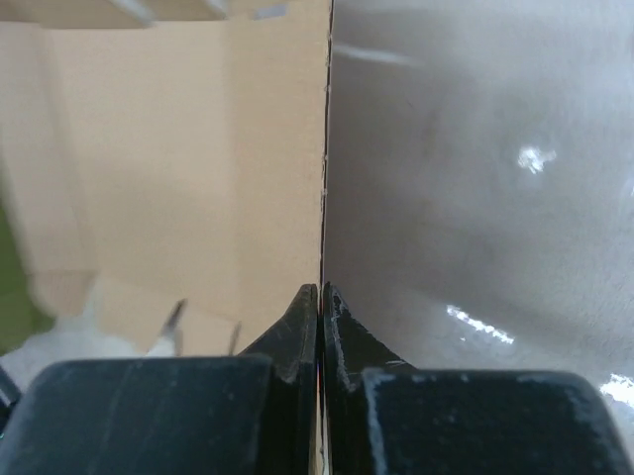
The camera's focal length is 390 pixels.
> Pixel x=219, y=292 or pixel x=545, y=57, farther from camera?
Pixel x=219, y=292.
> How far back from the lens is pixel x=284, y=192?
22 centimeters.
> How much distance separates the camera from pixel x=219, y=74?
22 centimeters.
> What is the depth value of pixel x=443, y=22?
17 centimeters.
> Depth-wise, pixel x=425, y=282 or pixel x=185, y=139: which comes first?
Pixel x=425, y=282.
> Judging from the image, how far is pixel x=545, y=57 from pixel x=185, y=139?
19 centimeters.
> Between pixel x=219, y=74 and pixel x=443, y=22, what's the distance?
12 centimeters.
